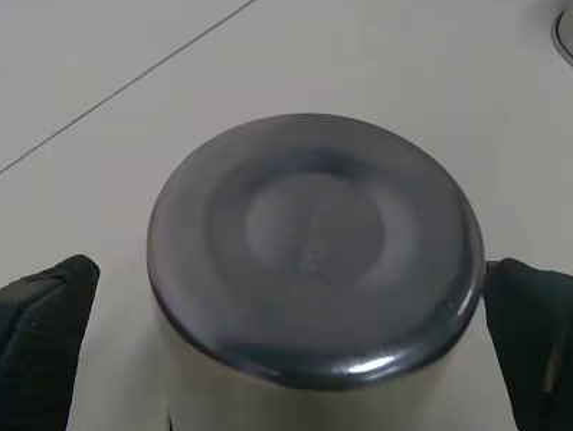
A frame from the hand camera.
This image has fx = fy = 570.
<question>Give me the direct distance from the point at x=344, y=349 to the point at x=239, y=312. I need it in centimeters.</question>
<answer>1.4 centimetres.</answer>
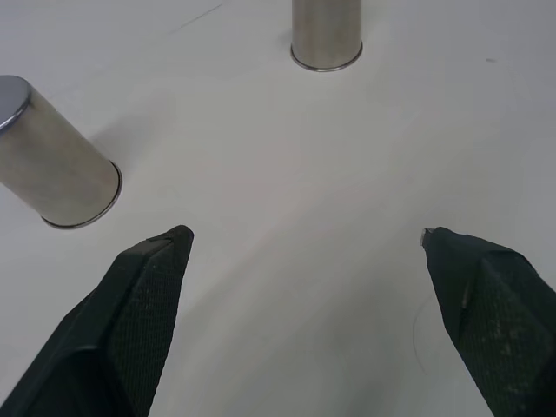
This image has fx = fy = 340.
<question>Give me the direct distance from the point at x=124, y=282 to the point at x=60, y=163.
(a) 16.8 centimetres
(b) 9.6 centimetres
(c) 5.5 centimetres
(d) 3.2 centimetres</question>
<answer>a</answer>
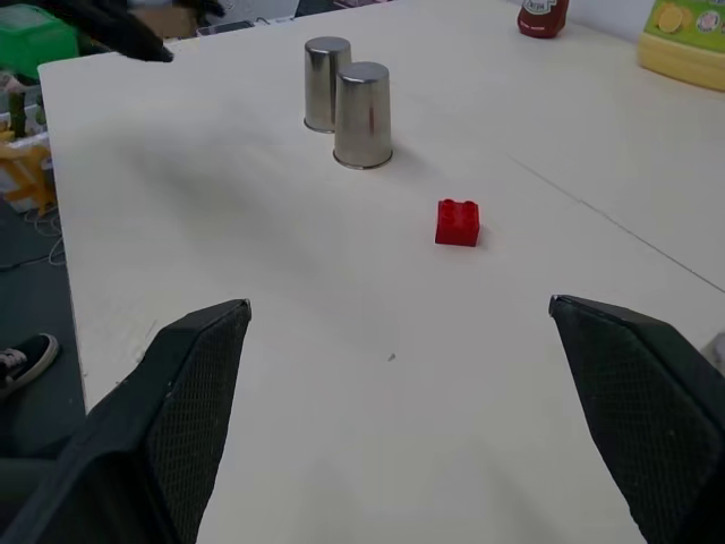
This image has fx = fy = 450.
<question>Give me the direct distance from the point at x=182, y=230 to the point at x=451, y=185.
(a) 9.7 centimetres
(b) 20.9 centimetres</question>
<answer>b</answer>
